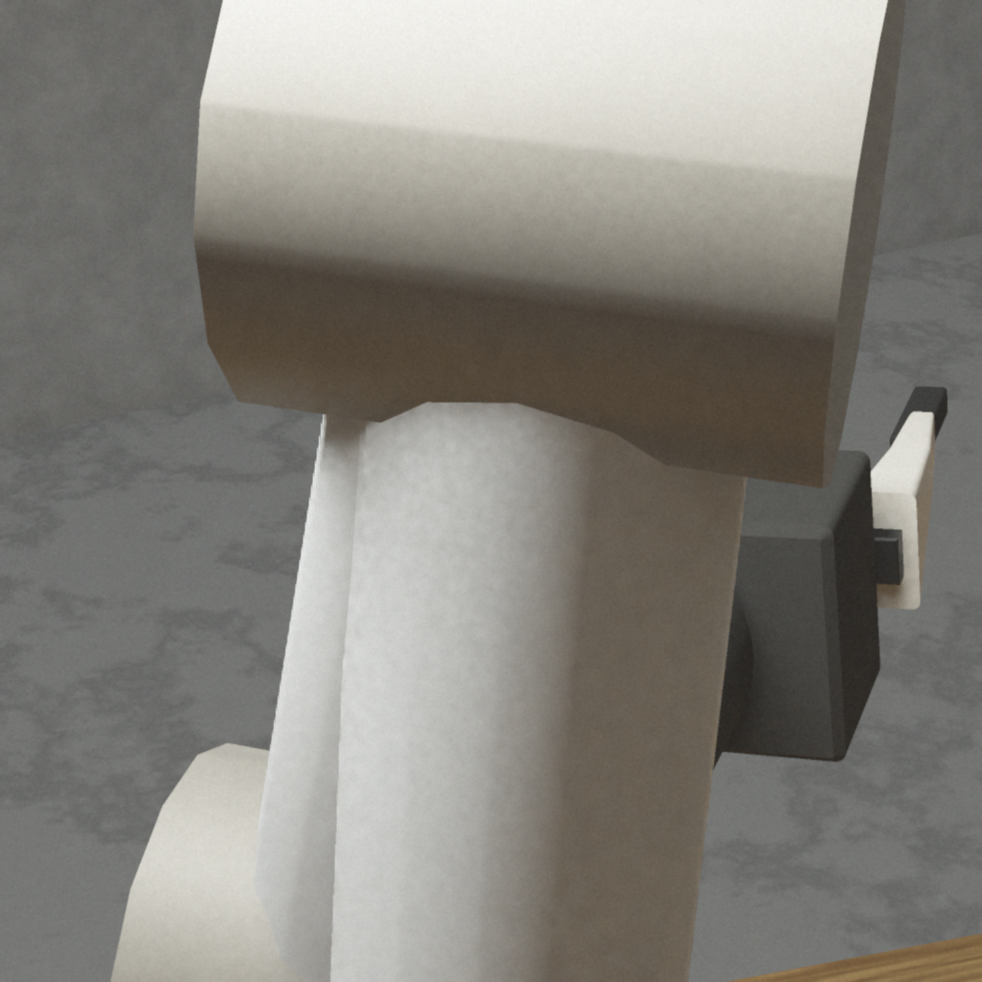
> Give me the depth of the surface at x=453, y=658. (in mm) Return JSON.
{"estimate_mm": 262}
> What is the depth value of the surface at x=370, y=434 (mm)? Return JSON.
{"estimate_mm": 262}
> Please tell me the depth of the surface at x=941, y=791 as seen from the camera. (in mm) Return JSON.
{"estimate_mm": 2340}
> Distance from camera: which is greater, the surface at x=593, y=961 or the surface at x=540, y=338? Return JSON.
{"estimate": "surface at x=593, y=961"}
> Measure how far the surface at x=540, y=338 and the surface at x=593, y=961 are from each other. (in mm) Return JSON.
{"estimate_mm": 92}
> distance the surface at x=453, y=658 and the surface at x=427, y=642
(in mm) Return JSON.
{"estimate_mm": 4}
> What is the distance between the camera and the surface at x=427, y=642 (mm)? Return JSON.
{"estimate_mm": 263}
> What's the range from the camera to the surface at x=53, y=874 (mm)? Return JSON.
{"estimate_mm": 2145}
